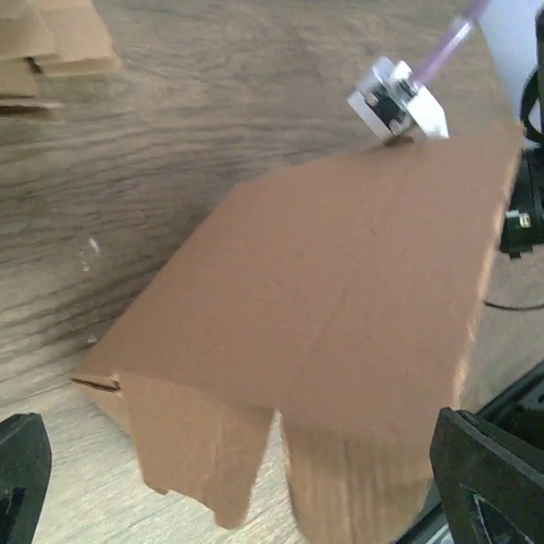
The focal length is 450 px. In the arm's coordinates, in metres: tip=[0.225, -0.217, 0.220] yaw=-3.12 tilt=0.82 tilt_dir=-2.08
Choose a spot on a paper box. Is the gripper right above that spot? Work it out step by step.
Paper box: pixel (320, 303)
Going straight down, the gripper lands at: (78, 407)
Error right in the picture ≈ 0.062 m
Error up in the picture ≈ 0.044 m
Picture right, in the arm's axes = (cos(yaw), sin(yaw)) = (cos(-3.12), sin(-3.12)) = (-1.000, -0.022)
Picture up, in the arm's axes = (-sin(yaw), cos(yaw)) = (0.022, -1.000)
Move = error right · picture right + error up · picture up = 0.062 · (-1.000, -0.022) + 0.044 · (0.022, -1.000) = (-0.061, -0.045) m
New position = tip + move = (0.225, -0.217) + (-0.061, -0.045) = (0.164, -0.262) m
Distance to move = √((-0.061)² + (-0.045)²) = 0.076 m
Lined up (within 0.02 m)? 0.076 ≥ 0.02, so no
